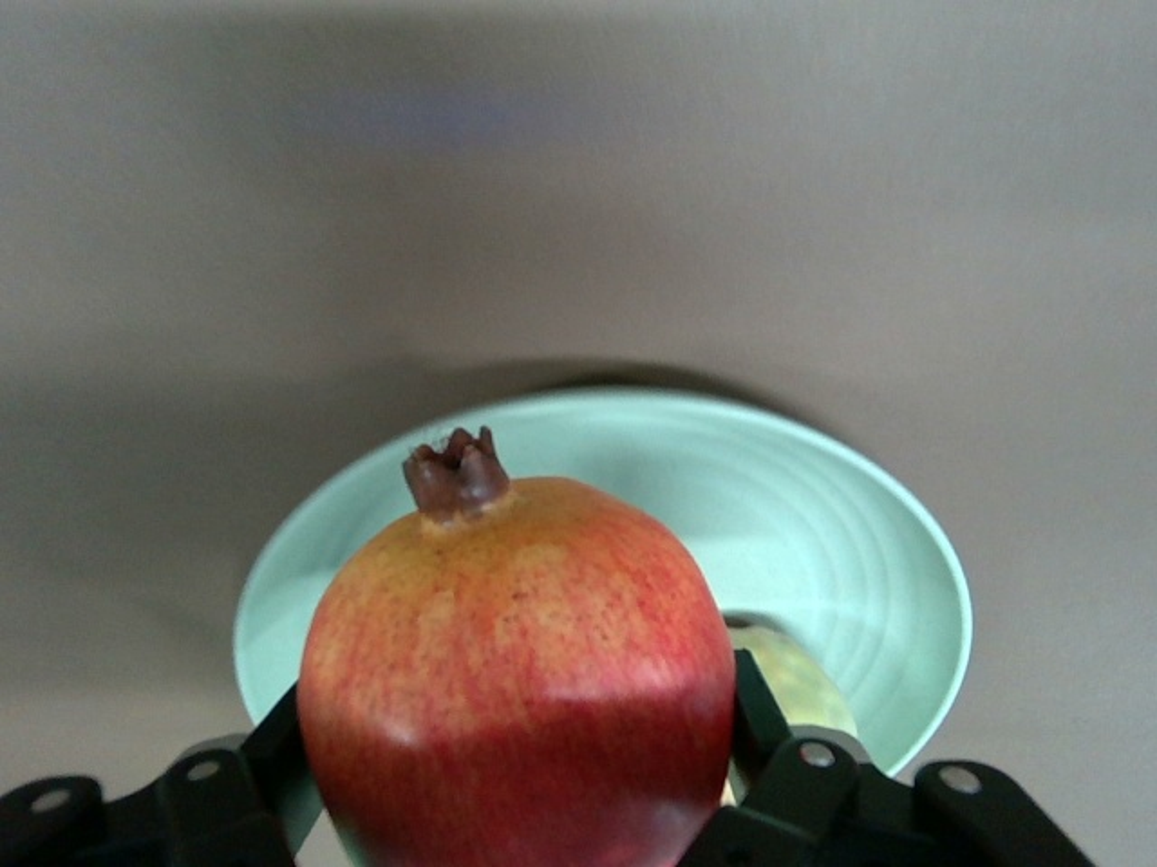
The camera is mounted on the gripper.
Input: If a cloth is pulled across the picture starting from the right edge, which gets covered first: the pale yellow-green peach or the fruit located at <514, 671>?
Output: the pale yellow-green peach
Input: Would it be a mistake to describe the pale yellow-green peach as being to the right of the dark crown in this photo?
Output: no
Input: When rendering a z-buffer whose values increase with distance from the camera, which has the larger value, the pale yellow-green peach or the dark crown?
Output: the pale yellow-green peach
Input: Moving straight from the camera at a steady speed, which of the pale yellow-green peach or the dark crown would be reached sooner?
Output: the dark crown
